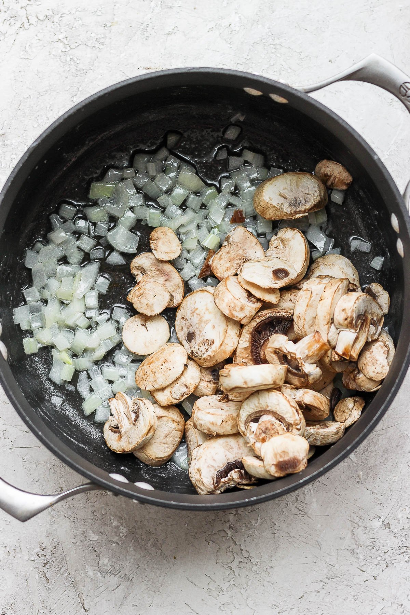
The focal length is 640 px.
Can you estimate how long the white mushroom slice at (289, 196) is? No need to be exact. -> 4cm.
What's the depth to the white mushroom slice at (289, 196)? No need to be exact. -> 39cm.
